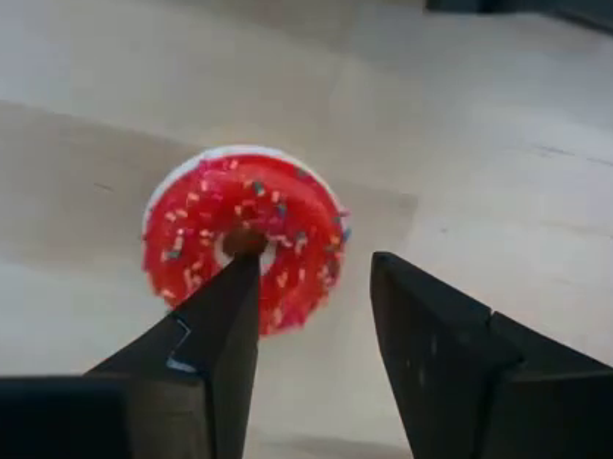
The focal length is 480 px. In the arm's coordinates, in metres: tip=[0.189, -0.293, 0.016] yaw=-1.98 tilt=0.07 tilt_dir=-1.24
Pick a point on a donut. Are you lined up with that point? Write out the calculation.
Donut: at (244, 189)
Where the gripper would land: (323, 274)
Gap right in the picture ≈ -0.018 m
Gap up in the picture ≈ 0.022 m
Picture right, in the arm's axes = (cos(yaw), sin(yaw)) = (cos(-1.98), sin(-1.98)) = (-0.398, -0.917)
Picture up, in the arm's axes = (-sin(yaw), cos(yaw)) = (0.917, -0.398)
Move = gap right * picture right + gap up * picture up = -0.018 * (-0.398, -0.917) + 0.022 * (0.917, -0.398) = (0.027, 0.008) m
Goal = tip + move = (0.189, -0.293) + (0.027, 0.008) = (0.216, -0.285) m
Length of the move = sqrt(0.027^2 + 0.008^2) = 0.028 m
Lined up (within 0.02 m)? 0.028 >= 0.02, so no
